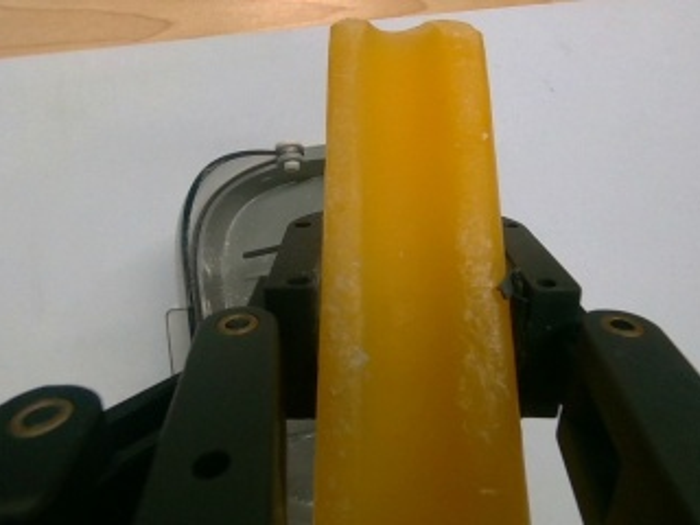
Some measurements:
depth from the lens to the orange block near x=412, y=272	0.081 m
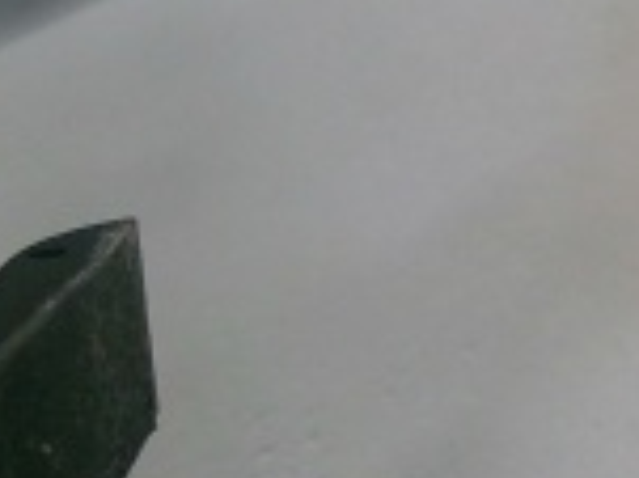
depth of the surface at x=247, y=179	0.203 m
